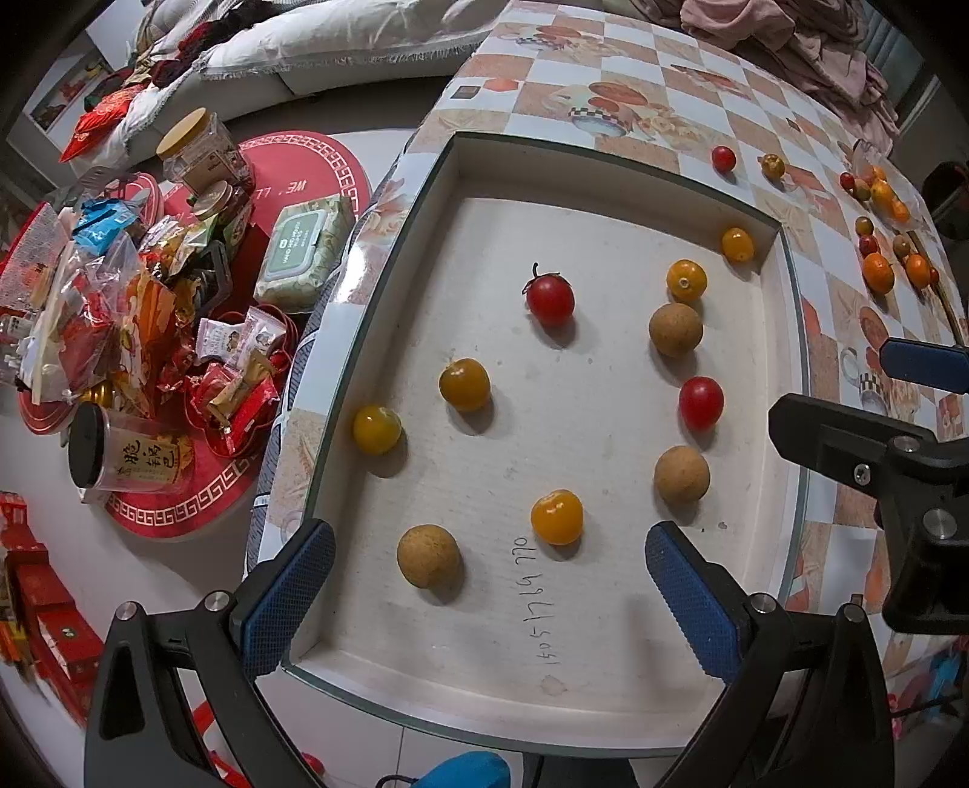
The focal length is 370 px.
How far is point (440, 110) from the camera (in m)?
0.225
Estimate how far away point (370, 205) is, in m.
0.211
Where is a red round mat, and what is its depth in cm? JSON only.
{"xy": [327, 164], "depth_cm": 46.5}
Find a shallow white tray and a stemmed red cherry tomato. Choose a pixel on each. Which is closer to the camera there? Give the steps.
Shallow white tray: pixel (606, 697), depth ≈ 13.6 cm
Stemmed red cherry tomato: pixel (550, 299), depth ≈ 15.9 cm
Comparison: 13.6 < 15.9
Answer: shallow white tray
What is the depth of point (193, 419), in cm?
33.9
